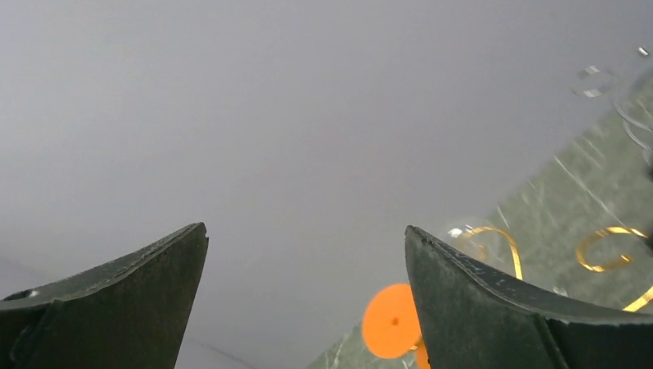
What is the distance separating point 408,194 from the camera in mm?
703

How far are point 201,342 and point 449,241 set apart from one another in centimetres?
58.3

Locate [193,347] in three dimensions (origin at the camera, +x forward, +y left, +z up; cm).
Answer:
(73.1, 28.0, -34.3)

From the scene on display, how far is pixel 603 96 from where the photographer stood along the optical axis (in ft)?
2.31

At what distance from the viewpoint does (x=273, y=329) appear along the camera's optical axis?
78.1 centimetres

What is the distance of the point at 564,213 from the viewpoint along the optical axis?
654mm

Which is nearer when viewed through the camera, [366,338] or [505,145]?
[366,338]

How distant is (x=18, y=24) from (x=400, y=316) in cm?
58.2

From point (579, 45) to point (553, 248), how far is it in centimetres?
36.5

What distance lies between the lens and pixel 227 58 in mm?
522

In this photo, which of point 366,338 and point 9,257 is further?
point 9,257

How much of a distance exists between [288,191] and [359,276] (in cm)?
26.5

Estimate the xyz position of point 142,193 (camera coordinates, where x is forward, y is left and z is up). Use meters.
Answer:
(0.582, 0.307, -0.015)

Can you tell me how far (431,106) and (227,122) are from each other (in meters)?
0.35

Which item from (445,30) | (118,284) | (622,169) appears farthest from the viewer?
(622,169)

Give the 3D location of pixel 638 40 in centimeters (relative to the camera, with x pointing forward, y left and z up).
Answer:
(66.5, -57.4, 26.5)

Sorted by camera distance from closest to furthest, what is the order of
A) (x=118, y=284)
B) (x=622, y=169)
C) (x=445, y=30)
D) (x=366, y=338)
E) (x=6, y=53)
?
(x=118, y=284), (x=366, y=338), (x=6, y=53), (x=445, y=30), (x=622, y=169)

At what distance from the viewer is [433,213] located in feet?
2.42

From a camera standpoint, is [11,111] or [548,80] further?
[548,80]

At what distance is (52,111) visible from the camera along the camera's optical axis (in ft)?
1.63

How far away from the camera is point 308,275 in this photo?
0.74m

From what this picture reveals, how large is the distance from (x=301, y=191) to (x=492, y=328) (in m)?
0.58

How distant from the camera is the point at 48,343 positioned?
0.06 meters
